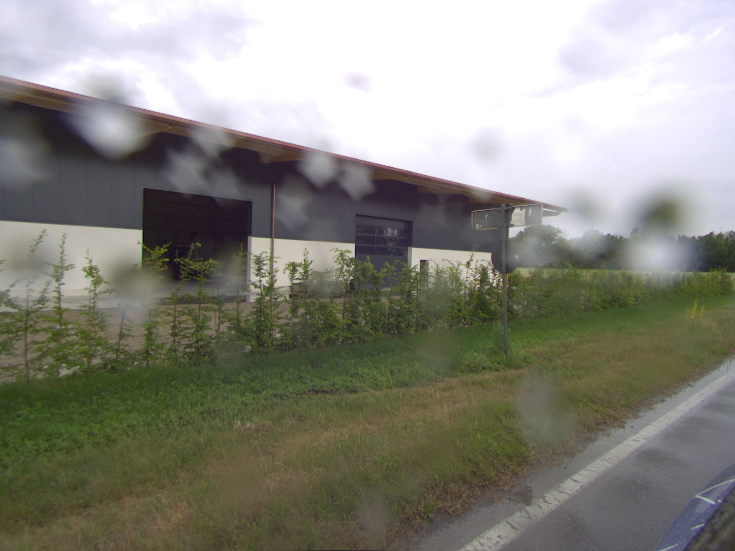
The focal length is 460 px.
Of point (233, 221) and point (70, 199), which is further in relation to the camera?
point (233, 221)

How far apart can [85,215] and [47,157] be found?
268 cm

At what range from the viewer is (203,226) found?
46.0 metres

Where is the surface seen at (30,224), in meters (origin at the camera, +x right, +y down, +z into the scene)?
(-14.14, -2.07, 18.40)

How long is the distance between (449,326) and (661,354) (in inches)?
180

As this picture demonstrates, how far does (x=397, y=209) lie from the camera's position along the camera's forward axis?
3395 cm

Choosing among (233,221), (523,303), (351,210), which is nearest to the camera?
(523,303)

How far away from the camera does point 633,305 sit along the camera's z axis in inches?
794

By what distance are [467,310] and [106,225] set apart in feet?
56.5

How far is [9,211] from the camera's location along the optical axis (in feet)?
58.7

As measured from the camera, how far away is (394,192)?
33.7m

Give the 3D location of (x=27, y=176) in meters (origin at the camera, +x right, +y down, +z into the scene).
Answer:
(-14.20, -3.99, 18.26)

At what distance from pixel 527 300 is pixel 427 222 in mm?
21951

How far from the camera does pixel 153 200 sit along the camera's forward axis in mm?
42434

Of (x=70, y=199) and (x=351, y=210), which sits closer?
(x=70, y=199)

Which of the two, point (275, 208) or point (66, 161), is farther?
point (275, 208)

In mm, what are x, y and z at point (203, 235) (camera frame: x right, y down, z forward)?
(-16889, -3974, 46101)

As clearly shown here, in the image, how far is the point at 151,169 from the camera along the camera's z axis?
21664 mm

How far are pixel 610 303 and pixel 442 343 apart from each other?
1173cm

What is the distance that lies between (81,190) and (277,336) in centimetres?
1668

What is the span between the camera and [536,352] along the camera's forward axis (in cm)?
914

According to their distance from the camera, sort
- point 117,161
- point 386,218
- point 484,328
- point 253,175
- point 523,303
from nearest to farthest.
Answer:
point 484,328, point 523,303, point 117,161, point 253,175, point 386,218

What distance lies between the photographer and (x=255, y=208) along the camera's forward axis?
1015 inches
